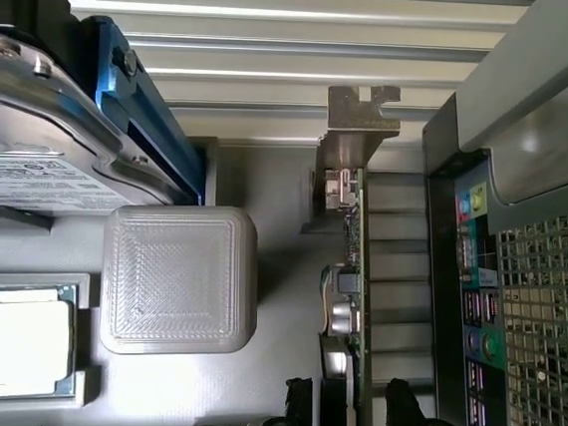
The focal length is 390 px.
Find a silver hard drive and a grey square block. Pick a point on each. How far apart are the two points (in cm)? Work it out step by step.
Silver hard drive: pixel (55, 150), depth ≈ 10.8 cm
Grey square block: pixel (179, 280), depth ≈ 7.4 cm
Gap in the image plane ≈ 5.8 cm
Depth gap = 10.8 - 7.4 = 3.4 cm
Distance = √(gap in the image plane² + depth gap²) = √(5.8² + 3.4²) = 6.7 cm
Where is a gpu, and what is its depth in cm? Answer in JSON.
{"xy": [353, 290], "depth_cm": 14.0}
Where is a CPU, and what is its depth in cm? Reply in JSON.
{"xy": [31, 344], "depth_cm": 18.9}
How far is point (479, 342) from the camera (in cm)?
18.9
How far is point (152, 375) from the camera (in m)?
0.205
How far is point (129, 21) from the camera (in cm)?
22.9
